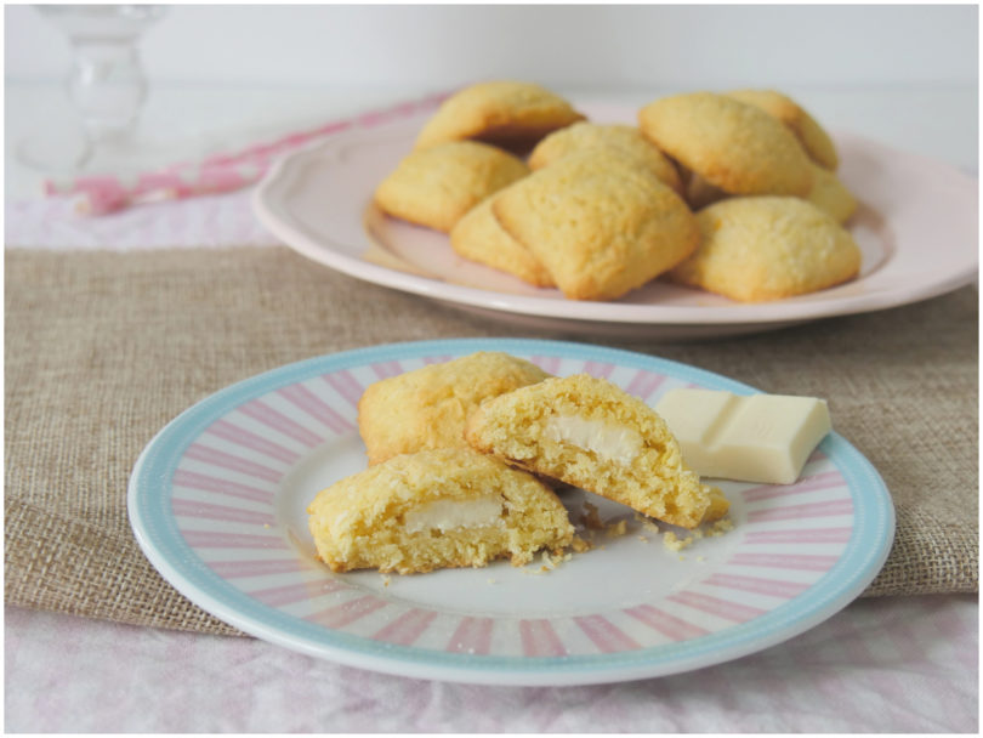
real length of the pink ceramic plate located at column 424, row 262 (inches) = 10
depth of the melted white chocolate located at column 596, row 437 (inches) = 17
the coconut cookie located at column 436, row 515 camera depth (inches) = 16
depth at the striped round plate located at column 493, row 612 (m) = 0.40
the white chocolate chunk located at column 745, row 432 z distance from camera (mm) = 450
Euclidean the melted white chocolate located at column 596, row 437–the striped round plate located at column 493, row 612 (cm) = 5
